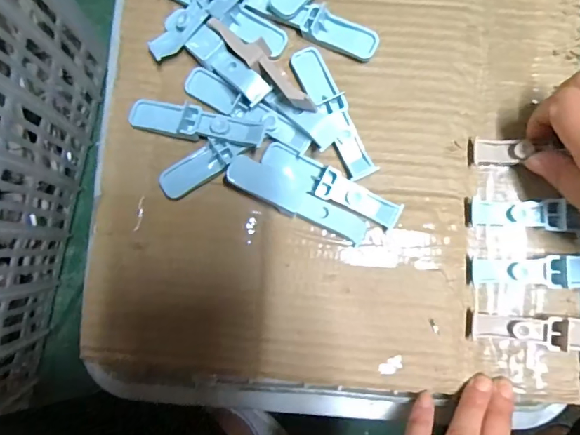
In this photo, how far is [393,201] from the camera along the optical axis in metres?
0.305

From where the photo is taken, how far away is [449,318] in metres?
0.299

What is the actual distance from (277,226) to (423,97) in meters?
0.139

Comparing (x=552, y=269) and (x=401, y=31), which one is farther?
(x=401, y=31)

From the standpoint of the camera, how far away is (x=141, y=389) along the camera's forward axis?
313 mm

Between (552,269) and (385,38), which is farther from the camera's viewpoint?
(385,38)

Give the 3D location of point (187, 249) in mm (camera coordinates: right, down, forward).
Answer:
(-72, 22, 306)

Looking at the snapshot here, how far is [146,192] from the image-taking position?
0.305m

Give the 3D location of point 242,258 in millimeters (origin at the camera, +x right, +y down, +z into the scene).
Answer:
(-33, 28, 303)

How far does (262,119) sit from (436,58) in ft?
0.437

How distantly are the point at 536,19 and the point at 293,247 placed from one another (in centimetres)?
24.0

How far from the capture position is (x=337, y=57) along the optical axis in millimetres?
313

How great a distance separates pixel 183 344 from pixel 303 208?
127mm

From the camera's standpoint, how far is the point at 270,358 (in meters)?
0.301

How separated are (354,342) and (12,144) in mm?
378

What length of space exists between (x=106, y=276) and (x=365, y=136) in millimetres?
204

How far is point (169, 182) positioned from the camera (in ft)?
0.975

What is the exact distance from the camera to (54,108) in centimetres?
49.3

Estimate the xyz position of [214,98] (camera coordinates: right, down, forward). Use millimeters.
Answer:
(-52, -82, 302)

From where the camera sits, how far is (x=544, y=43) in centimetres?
31.4
